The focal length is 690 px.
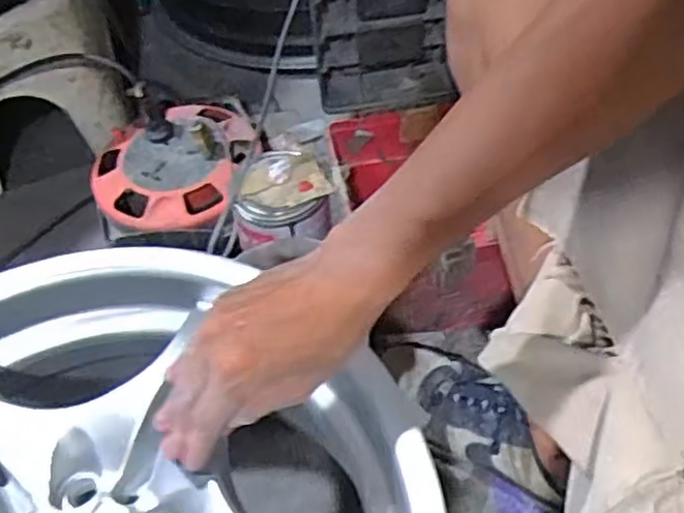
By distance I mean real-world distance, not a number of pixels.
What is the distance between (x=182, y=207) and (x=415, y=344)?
292 mm

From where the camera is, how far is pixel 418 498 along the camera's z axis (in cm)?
41.0

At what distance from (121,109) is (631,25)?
0.692 metres

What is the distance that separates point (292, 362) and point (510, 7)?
0.281 meters

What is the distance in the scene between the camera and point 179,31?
3.384ft

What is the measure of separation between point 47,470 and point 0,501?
38mm

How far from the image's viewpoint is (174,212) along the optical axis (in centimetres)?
75.2

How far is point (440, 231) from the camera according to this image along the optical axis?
371 mm

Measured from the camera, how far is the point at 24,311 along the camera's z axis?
53.4 centimetres

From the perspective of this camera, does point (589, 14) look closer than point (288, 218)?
Yes

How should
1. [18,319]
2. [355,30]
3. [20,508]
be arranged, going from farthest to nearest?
[355,30]
[18,319]
[20,508]

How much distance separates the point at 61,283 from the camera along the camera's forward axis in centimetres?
53.0

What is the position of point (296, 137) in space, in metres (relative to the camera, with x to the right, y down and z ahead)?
(-0.061, -0.159, 0.921)

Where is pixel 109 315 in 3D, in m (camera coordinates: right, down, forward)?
(-0.187, 0.048, 0.552)

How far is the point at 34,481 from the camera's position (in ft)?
1.509

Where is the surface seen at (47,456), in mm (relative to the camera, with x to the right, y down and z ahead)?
(-200, 136, 467)

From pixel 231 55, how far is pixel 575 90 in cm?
76.6

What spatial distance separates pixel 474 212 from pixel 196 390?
18.9cm

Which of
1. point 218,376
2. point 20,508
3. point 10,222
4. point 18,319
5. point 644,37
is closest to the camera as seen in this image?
point 644,37

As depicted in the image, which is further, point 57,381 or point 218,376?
point 57,381

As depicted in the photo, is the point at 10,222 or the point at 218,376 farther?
the point at 10,222

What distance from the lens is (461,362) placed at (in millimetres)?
686

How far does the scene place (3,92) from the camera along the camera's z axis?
788 millimetres
